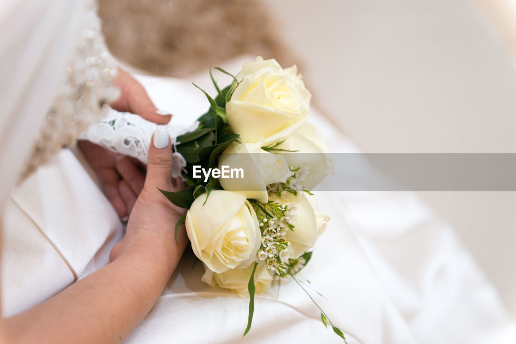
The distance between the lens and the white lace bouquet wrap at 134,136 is 424 millimeters.
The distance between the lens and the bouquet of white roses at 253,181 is 313 millimeters.
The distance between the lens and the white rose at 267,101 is 320 millimeters.
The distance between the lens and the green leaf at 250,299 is 316 millimeters.
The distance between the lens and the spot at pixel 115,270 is 323 millimeters.
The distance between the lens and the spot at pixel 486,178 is 561 millimeters.
